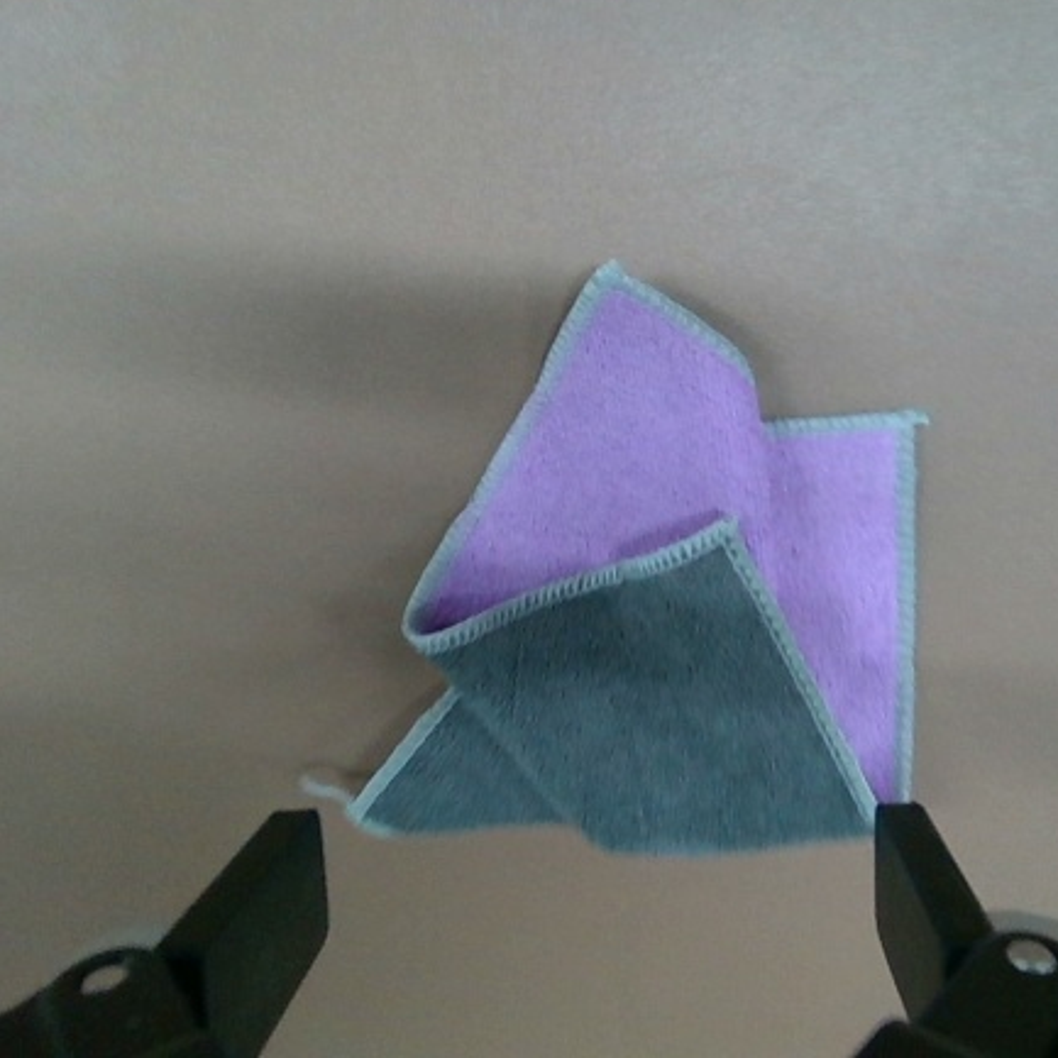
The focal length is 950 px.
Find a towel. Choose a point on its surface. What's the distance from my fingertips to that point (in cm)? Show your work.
Where the fingertips would meet: at (602, 819), depth ~ 16.4 cm
Towel: at (663, 612), depth ~ 26.3 cm
Forward = object depth - fingertip depth = 26.3 - 16.4 = 9.9 cm
Right of the fingertips ~ 1.0 cm
Down from the fingertips ~ -2.2 cm
Straight-line distance = sqrt(forward**2 + right**2 + down**2) = sqrt(9.9**2 + 1.0**2 + (-2.2)**2) = 10.2 cm
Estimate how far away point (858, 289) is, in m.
0.26
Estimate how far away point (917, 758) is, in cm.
29.1
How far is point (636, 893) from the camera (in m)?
0.31
